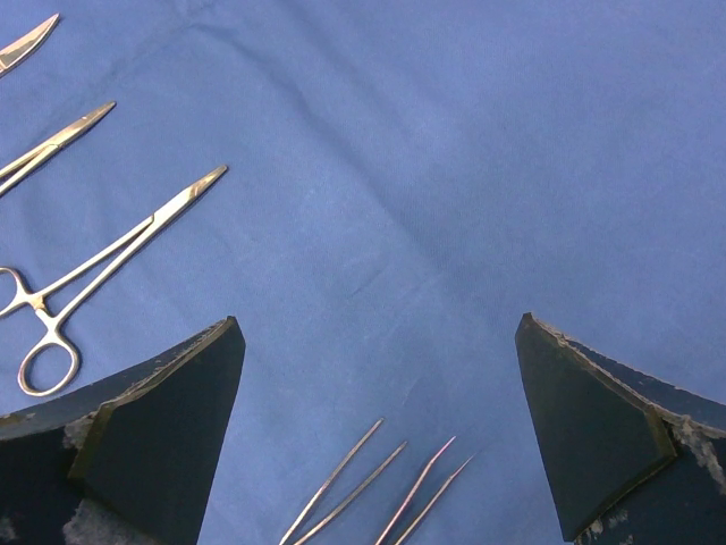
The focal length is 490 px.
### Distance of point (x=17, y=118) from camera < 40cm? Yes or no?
Yes.

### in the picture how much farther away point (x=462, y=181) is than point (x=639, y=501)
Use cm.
17cm.

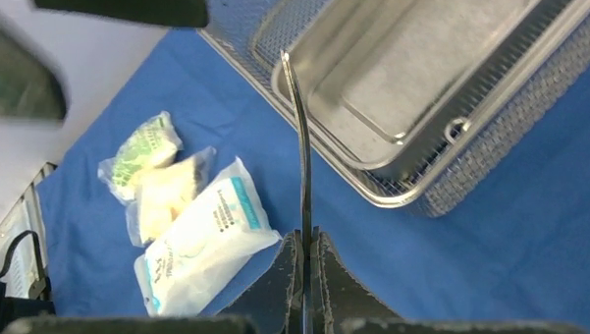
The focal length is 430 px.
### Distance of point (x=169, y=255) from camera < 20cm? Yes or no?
No.

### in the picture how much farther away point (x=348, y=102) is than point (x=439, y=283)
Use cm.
10cm.

